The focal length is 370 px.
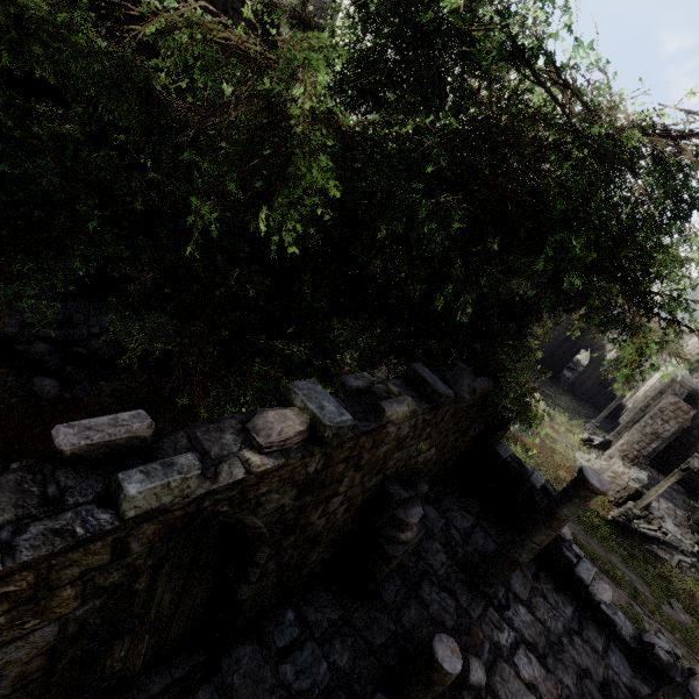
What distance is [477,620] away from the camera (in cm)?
822

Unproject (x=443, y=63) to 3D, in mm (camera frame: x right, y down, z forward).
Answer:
(1392, -4203, 5456)

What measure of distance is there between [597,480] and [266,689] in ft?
22.5

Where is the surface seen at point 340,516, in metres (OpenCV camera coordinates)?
(-0.15, 2.71, 6.00)

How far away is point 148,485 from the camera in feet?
8.43

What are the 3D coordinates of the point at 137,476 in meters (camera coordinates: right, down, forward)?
(-1.45, 0.87, 2.58)

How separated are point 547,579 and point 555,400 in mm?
23453

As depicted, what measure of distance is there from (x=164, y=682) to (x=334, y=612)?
298 centimetres

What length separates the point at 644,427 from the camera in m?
21.4

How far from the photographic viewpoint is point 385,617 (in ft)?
24.5

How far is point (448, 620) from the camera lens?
7.95 meters

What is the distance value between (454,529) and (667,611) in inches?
437

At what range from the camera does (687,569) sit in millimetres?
16624

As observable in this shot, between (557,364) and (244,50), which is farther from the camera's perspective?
(557,364)

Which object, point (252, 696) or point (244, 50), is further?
point (252, 696)

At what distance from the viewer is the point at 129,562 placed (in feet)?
9.53

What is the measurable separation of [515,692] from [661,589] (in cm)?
1240

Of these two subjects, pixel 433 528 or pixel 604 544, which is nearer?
pixel 433 528

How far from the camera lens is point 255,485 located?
3.53 m

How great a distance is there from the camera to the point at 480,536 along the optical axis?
10.3 meters

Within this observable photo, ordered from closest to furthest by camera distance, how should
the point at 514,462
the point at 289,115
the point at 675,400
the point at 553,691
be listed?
the point at 289,115 < the point at 553,691 < the point at 514,462 < the point at 675,400

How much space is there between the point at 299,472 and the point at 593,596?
10.5m

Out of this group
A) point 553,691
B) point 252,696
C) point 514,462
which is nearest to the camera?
point 252,696
